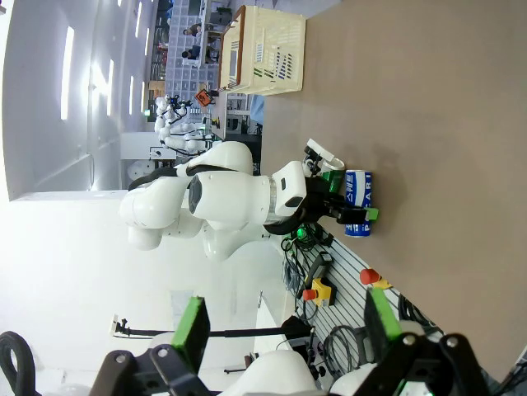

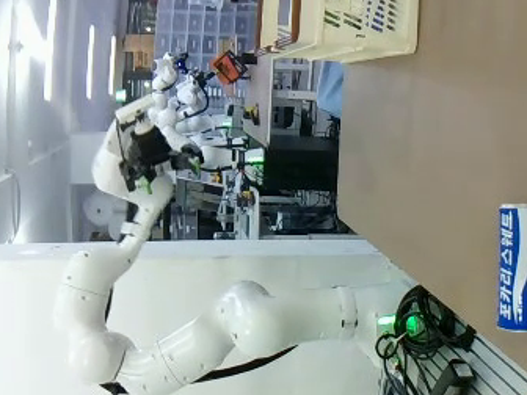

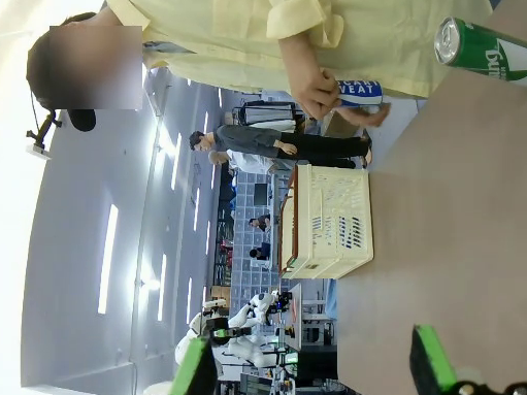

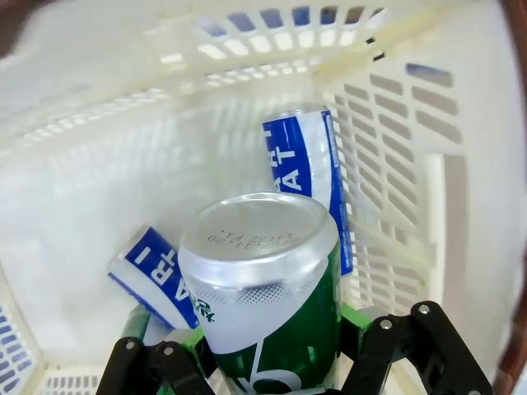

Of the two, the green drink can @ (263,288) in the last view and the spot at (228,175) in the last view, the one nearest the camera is the green drink can @ (263,288) in the last view.
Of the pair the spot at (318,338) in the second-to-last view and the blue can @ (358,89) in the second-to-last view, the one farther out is the spot at (318,338) in the second-to-last view.
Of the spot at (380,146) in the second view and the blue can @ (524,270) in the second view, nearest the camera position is the blue can @ (524,270) in the second view.
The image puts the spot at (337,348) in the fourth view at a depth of 106 millimetres.
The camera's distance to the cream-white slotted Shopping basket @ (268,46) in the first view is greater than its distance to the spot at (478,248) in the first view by 459 millimetres.
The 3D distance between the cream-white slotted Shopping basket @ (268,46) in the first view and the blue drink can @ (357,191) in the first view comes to 524 millimetres.
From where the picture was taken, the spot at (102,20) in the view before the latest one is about 676 millimetres away.
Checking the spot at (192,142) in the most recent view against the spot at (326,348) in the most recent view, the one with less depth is the spot at (326,348) in the most recent view.
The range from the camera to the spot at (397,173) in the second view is 964 millimetres.
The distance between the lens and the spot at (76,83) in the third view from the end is 6092 millimetres.
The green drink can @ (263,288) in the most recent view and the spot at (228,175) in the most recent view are 171 millimetres apart.
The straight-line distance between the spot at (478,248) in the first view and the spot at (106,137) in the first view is 5376 millimetres.
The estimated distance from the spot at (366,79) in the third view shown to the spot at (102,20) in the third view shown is 561 millimetres.
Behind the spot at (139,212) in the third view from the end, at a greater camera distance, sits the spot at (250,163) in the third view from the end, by 1835 millimetres.
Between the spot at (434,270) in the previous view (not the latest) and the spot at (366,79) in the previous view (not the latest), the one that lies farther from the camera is the spot at (366,79) in the previous view (not the latest).
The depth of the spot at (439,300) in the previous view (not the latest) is 557 millimetres.
